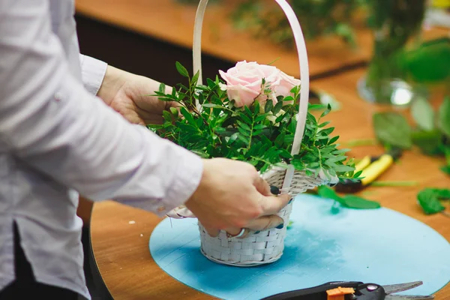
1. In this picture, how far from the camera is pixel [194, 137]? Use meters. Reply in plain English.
The camera is 1.21 metres from pixel [194, 137].
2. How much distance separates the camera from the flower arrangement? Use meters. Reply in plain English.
About 1.20 metres from the camera.
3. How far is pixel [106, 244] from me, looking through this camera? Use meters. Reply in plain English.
I'd estimate 1.32 metres.
